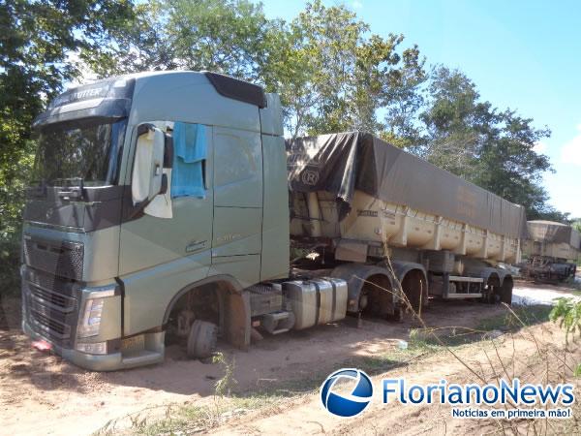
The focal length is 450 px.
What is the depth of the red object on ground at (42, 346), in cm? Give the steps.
Opposite edges: (32, 346), (50, 346)
Actual size ≈ 19.5 cm
Size in the image = 50 - 32 = 18 px
Distance from the camera = focal length × actual size / size in the image = 450 × 19.5 / 18 = 487.5 cm
